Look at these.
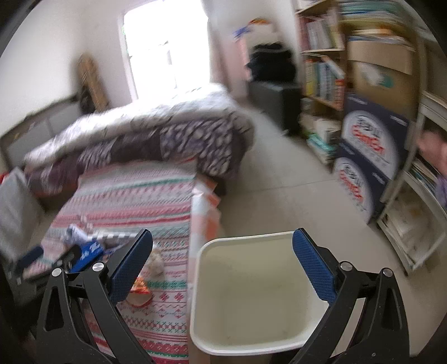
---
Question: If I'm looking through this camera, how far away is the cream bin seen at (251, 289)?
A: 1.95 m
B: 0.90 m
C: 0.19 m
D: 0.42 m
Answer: D

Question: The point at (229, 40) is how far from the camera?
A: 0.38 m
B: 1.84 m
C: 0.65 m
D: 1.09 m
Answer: B

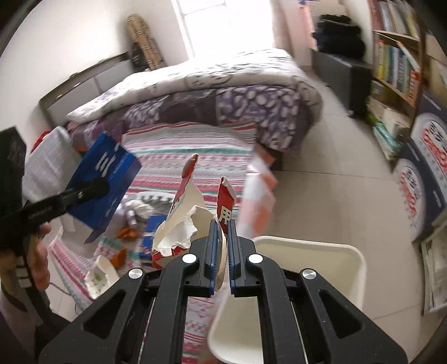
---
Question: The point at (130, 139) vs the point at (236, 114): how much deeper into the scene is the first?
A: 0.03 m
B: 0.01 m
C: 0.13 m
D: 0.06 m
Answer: C

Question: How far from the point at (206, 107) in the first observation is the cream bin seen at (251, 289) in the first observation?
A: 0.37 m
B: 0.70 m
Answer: B

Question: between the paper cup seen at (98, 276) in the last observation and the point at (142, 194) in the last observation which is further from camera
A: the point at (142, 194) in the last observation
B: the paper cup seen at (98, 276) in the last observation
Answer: A

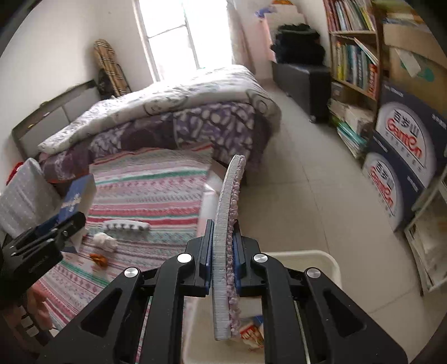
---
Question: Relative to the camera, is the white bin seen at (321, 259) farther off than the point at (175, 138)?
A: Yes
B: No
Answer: B

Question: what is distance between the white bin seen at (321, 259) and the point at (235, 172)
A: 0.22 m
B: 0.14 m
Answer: A

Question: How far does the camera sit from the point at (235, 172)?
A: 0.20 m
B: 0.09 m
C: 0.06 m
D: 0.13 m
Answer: D

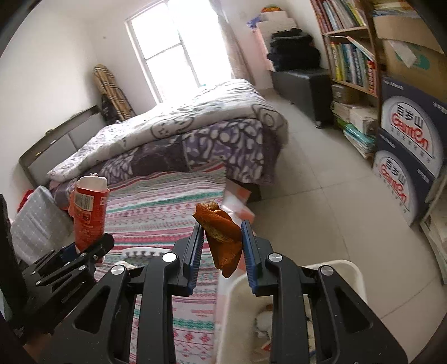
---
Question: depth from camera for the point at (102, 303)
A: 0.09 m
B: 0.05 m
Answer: B

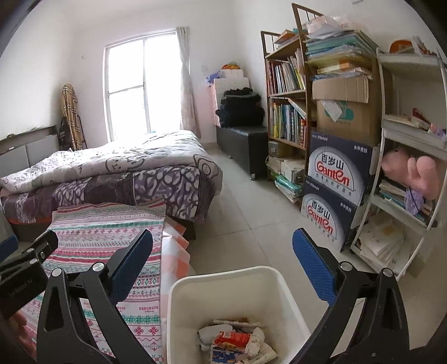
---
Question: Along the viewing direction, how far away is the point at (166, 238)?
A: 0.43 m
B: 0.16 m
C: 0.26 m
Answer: A

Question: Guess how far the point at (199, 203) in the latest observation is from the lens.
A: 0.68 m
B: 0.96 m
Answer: A

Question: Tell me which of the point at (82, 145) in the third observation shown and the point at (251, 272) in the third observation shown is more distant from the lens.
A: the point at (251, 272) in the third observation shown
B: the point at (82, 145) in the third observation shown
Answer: B

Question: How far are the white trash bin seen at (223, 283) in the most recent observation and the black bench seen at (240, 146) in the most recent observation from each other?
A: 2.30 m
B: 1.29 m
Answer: B

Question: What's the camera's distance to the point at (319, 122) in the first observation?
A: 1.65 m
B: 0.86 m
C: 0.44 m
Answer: B

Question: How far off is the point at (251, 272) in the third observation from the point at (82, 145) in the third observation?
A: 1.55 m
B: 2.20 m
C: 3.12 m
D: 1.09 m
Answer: D

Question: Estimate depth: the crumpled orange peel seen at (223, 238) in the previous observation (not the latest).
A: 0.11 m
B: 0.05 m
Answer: A

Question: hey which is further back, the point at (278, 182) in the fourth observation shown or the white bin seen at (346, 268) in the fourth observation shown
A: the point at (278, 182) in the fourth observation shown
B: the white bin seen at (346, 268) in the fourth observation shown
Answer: A

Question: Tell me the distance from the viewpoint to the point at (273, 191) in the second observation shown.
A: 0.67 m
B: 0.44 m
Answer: A

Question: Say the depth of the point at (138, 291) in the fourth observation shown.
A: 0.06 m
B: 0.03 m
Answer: A

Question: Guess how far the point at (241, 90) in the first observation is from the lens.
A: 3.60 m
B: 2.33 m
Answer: B

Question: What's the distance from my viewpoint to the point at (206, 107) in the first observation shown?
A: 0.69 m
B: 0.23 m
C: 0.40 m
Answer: A

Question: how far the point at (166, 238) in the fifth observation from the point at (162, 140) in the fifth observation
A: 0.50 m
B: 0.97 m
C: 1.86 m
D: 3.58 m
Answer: B

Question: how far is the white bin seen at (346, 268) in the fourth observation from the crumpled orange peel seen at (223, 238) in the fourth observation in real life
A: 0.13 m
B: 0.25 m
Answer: B

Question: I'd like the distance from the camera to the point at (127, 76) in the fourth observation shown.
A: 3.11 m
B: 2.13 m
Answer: B

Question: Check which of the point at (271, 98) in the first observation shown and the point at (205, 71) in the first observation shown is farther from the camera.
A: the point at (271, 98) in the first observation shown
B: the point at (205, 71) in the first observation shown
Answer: B

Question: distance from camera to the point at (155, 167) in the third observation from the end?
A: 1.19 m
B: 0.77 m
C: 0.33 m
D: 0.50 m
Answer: D

